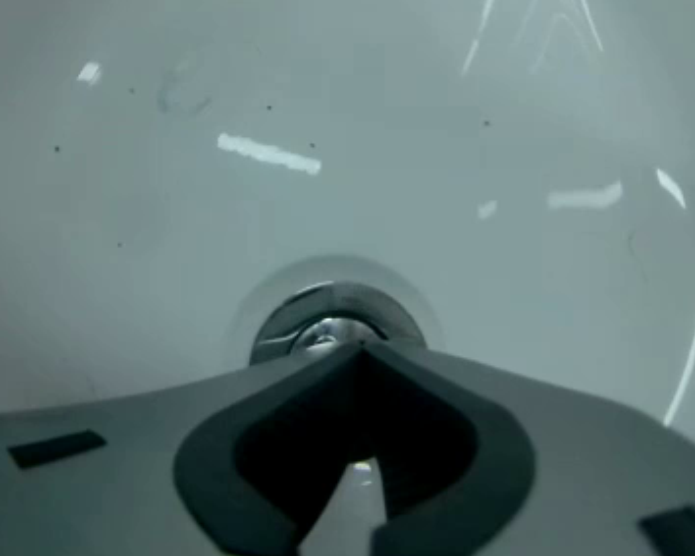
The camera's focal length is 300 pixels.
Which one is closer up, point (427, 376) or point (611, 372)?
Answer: point (427, 376)
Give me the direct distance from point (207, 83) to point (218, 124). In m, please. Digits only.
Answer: 0.036
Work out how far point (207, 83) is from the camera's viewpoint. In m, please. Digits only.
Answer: 0.171
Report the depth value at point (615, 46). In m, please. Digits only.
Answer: 0.190
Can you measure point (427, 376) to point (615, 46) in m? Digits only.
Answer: 0.399
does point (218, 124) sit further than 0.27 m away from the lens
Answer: Nope
